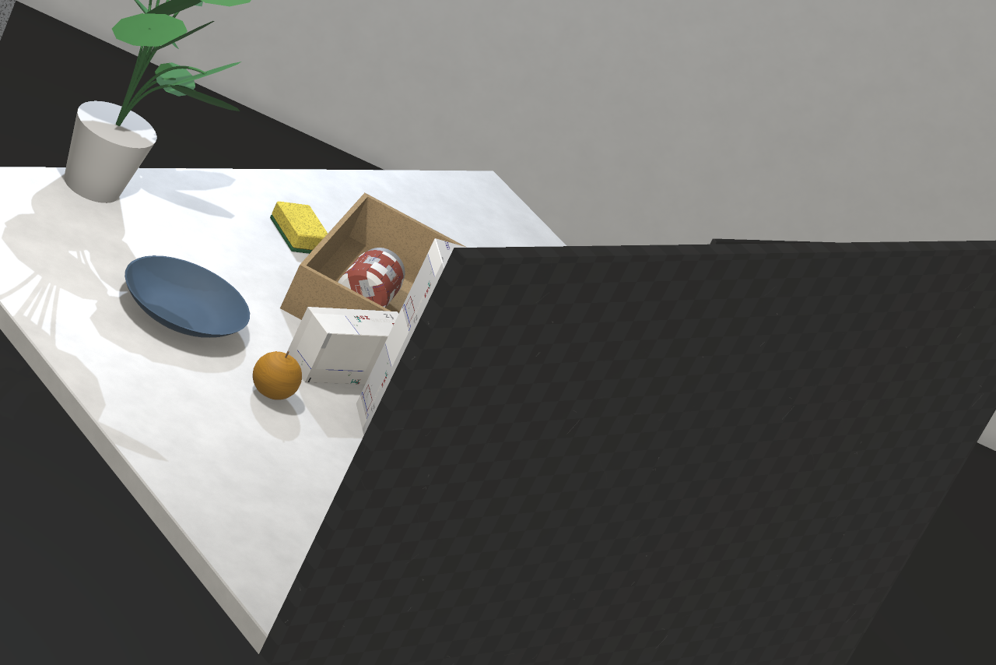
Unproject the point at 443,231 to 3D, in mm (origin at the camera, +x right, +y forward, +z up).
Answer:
(-82, 5003, 153)

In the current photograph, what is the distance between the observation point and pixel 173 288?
4.51 meters

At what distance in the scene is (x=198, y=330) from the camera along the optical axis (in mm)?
4444

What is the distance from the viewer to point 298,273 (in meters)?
4.57

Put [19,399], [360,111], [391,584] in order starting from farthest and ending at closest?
[360,111]
[19,399]
[391,584]

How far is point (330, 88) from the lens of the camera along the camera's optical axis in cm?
704.6

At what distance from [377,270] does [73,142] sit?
0.46 metres

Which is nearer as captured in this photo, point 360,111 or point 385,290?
point 385,290

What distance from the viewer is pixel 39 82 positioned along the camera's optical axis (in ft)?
22.26

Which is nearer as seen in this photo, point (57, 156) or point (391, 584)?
point (391, 584)

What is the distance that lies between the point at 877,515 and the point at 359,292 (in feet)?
2.58

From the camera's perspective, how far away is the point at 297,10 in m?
6.98

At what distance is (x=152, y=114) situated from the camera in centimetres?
687.6

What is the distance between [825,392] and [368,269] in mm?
729

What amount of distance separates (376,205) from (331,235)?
168mm

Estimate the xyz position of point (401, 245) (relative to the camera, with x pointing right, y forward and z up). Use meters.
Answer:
(-0.142, 4.837, 0.127)

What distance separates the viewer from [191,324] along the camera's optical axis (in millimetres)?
4450
